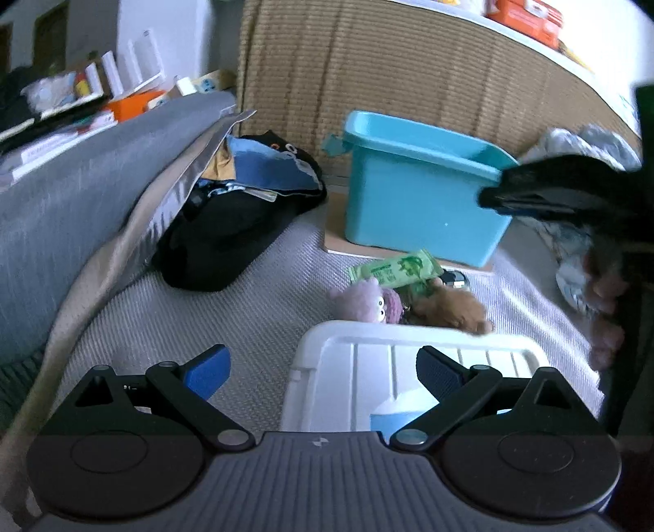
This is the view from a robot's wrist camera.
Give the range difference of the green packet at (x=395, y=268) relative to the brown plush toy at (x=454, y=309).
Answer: 3.0 inches.
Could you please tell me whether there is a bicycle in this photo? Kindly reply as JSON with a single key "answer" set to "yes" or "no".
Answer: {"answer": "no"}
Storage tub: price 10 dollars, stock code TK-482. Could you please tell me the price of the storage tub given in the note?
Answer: 10 dollars
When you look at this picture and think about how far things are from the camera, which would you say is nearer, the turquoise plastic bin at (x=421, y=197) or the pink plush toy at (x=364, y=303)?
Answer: The pink plush toy.
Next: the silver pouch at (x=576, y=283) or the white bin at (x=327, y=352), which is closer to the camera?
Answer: The white bin.
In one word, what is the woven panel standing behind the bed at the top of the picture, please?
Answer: Headboard
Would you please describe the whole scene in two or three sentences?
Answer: A black gripper reaches over a pale, textured bed cover in what looks like a cluttered bedroom. Various belongings and containers are spread over the bed, with a woven headboard behind them. Part of a person's hand is visible at the right, beside a dark device.
